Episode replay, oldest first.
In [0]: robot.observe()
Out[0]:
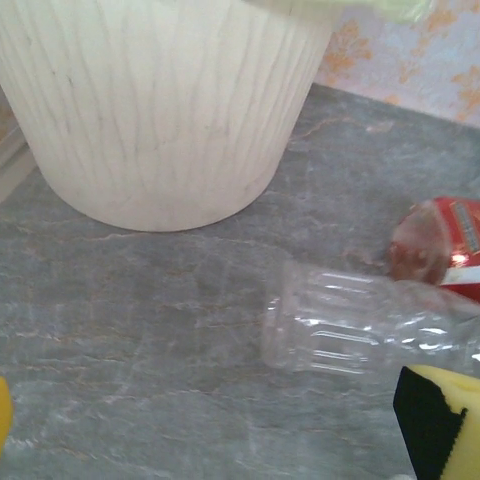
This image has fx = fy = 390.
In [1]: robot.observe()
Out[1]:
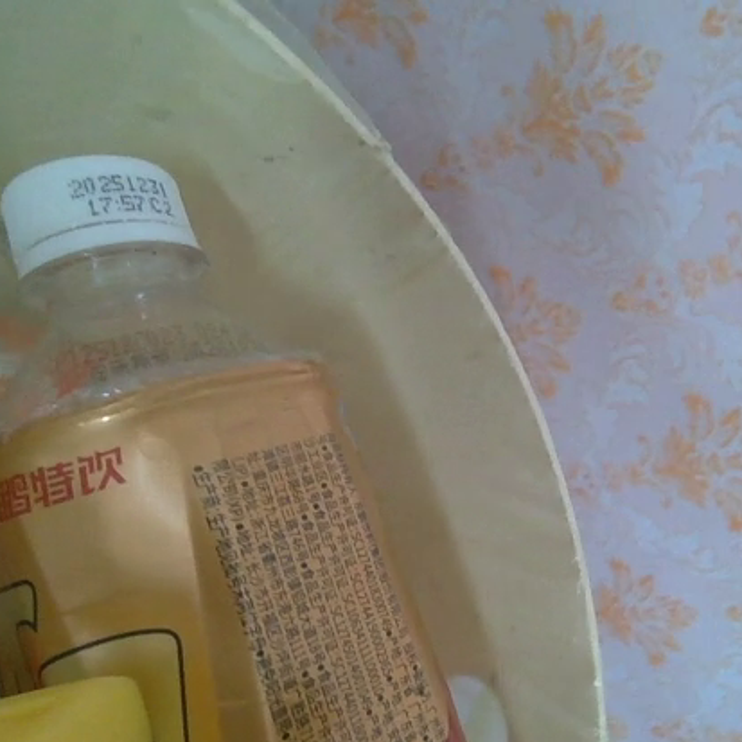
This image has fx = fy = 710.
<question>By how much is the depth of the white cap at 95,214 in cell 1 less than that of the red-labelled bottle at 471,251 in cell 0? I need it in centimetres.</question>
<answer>11.6</answer>
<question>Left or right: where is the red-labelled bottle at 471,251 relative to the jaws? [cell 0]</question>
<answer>right</answer>
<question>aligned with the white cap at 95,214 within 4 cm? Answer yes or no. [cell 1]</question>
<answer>no</answer>
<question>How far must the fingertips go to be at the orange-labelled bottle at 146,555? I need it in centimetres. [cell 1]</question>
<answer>5.1</answer>
